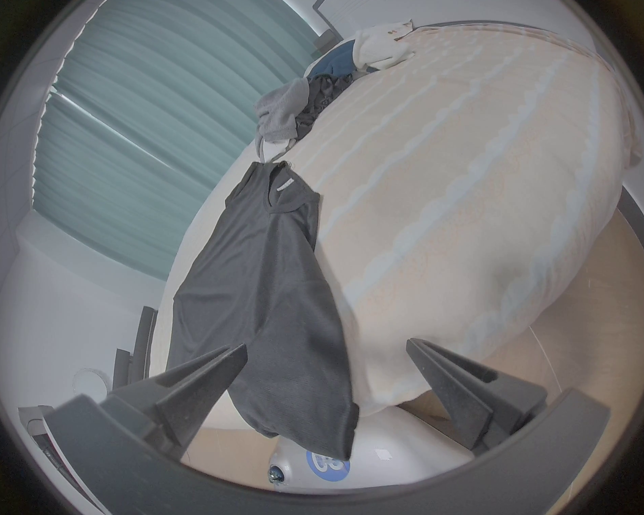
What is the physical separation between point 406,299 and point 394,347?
3.2 cm

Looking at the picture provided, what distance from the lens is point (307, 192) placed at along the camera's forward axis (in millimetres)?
225

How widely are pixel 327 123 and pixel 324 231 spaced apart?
28.6cm

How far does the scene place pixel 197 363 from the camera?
0.198ft

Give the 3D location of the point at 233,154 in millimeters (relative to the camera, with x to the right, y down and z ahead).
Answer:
(-789, -912, 1322)

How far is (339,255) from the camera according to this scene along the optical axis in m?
0.15

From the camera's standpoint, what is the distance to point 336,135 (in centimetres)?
26.2

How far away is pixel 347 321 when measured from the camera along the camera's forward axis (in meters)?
0.12

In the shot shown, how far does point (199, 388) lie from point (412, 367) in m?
0.11

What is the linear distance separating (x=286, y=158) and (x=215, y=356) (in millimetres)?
400

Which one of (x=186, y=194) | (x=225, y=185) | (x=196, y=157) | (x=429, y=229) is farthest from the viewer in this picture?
(x=186, y=194)

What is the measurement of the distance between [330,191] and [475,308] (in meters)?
0.18

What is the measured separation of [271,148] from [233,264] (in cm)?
29.7

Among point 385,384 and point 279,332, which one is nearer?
point 385,384

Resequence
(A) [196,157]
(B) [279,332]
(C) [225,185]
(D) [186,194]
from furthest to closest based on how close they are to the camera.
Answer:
(D) [186,194], (A) [196,157], (C) [225,185], (B) [279,332]

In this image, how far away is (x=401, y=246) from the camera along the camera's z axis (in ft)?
0.39

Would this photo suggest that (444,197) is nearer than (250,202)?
Yes

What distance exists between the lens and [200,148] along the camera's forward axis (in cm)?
117.7

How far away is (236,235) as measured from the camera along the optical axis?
32.8cm

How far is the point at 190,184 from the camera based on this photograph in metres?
1.37

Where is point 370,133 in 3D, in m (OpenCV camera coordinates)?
(0.066, -0.169, 0.204)

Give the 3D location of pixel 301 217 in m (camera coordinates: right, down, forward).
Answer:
(-0.024, -0.047, 0.203)

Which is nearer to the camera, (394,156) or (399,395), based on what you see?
(399,395)
